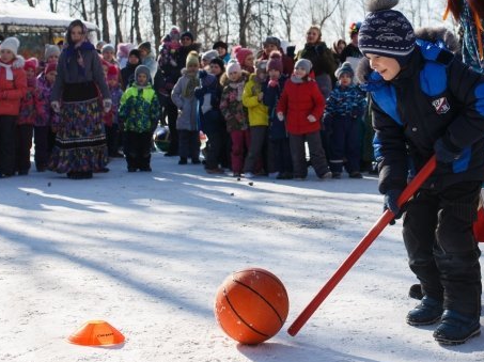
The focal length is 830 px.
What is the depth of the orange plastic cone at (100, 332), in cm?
372.9
